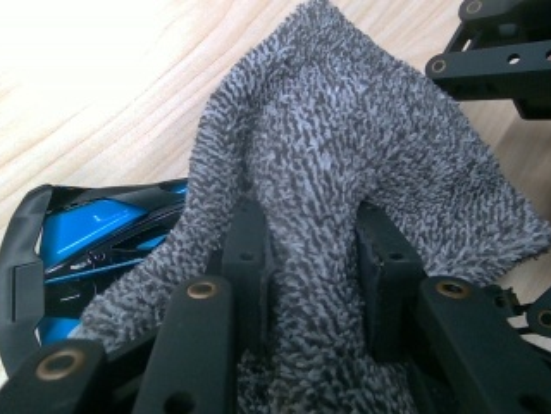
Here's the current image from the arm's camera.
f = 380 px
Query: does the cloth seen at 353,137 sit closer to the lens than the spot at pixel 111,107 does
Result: yes
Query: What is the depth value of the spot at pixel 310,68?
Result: 97 mm
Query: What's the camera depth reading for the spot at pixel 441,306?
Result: 64 mm
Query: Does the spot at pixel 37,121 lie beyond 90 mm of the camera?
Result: yes
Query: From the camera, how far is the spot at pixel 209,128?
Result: 97 mm
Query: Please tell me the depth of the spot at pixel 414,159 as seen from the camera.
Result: 92 mm
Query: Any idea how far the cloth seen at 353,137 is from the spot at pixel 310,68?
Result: 23 mm
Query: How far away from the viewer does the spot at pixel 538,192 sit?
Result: 170 mm
